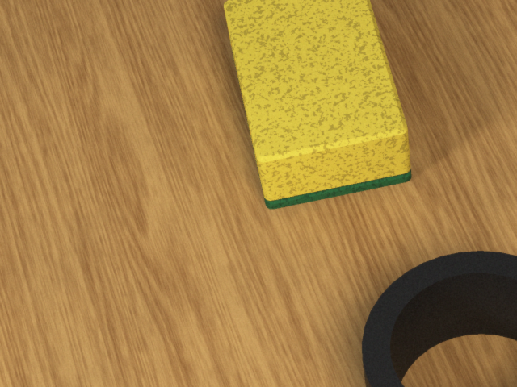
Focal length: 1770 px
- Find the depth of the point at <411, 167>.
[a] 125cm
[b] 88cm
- b
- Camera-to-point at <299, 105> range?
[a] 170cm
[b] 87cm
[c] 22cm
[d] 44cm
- b
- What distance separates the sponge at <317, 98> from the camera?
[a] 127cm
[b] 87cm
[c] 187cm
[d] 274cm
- b
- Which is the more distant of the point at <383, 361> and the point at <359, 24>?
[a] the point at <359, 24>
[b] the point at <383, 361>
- a
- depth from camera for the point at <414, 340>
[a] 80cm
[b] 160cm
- a
